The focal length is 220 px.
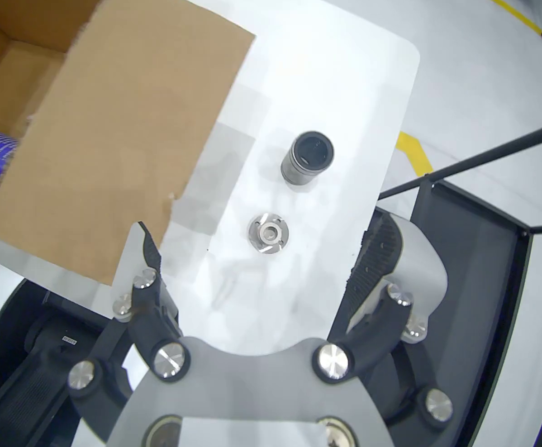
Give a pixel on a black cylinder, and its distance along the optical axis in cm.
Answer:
(306, 157), 25.7 cm

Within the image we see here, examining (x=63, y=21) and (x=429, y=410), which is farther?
(x=63, y=21)

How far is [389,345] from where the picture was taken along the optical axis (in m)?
0.068

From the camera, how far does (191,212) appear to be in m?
0.297

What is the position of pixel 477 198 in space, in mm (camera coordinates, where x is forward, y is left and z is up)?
(575, -573, 67)

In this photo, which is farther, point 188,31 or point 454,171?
point 454,171

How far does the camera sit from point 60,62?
27.2cm

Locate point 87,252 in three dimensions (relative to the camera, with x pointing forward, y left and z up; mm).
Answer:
(140, 125, -20)

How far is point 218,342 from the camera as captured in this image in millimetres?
295

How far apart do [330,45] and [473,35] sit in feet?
5.706

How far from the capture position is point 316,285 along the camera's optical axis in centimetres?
31.4

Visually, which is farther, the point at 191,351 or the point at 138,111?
the point at 138,111

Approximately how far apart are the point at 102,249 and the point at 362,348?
0.164 meters

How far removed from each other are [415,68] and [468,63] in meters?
1.449

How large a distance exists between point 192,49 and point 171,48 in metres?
0.016

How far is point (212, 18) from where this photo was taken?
0.509 feet

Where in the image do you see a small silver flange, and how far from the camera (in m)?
(269, 234), 0.308 m

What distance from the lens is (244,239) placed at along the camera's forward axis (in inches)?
11.97

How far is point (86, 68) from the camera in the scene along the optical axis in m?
0.138
